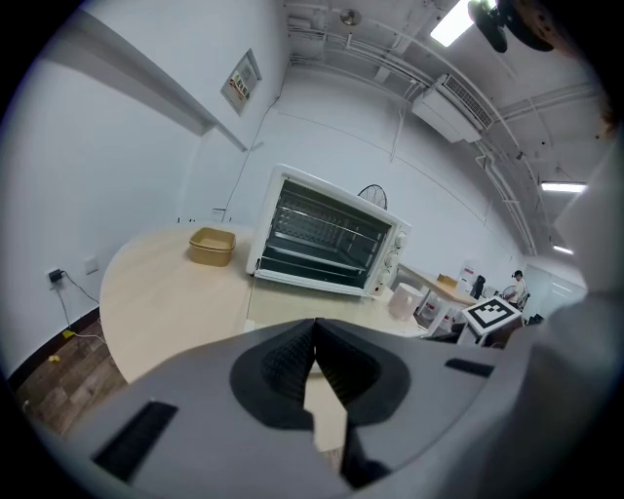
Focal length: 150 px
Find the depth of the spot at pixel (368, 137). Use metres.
~1.57 meters

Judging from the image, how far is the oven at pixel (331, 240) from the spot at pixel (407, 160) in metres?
~2.01 meters

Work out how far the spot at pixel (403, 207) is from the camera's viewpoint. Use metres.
~1.81 meters

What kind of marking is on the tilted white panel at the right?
A black-and-white square marker pattern.

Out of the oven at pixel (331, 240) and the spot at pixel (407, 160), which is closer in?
the oven at pixel (331, 240)

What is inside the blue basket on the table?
The basket is tan, not blue.

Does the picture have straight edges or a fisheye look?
A fisheye look, with dark corners.

